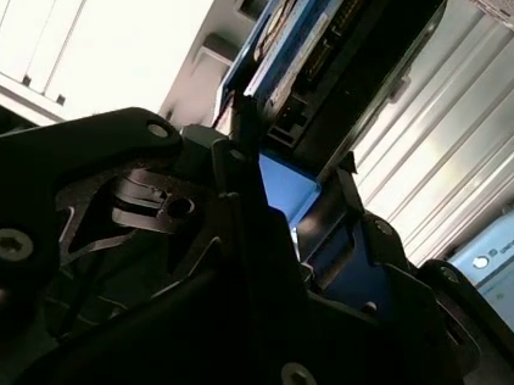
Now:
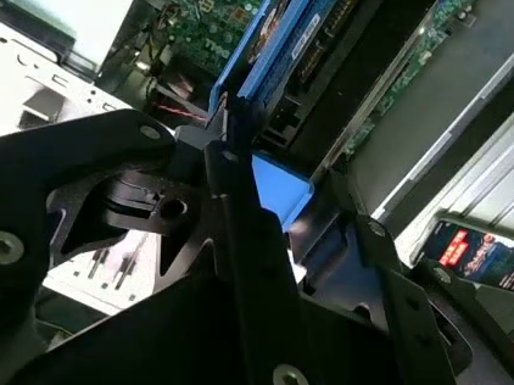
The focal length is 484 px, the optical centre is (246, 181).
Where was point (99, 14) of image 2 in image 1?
out of view
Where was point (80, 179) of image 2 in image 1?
on the gripper
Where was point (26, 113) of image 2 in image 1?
out of view
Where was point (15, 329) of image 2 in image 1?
on the gripper
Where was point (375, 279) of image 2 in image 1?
on the gripper
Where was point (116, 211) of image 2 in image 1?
on the gripper
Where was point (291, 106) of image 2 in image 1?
moved
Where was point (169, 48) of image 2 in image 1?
out of view
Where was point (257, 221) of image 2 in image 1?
on the gripper
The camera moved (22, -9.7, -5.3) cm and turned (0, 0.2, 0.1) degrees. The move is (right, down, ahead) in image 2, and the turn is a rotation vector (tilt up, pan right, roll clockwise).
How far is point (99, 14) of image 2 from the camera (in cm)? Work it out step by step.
In image 1: out of view, so can't triangulate
Depth ~ 31.9 cm
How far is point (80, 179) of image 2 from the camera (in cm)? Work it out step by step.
In image 1: it moves with the camera, so can't triangulate
Depth ~ 8.8 cm
